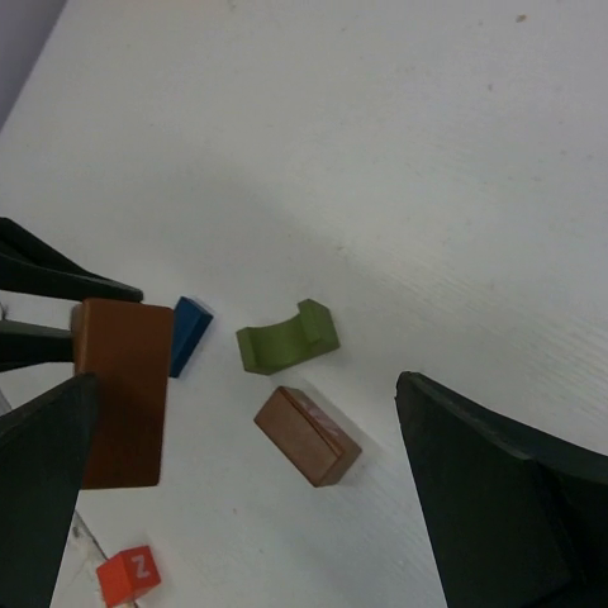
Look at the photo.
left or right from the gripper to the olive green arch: Right
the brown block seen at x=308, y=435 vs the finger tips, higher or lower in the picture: Lower
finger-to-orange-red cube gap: 28 cm
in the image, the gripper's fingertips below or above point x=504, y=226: Below
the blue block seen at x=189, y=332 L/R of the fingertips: Left
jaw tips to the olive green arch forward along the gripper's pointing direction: 12 cm
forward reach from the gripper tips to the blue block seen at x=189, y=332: 15 cm
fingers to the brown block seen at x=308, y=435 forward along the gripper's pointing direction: 5 cm
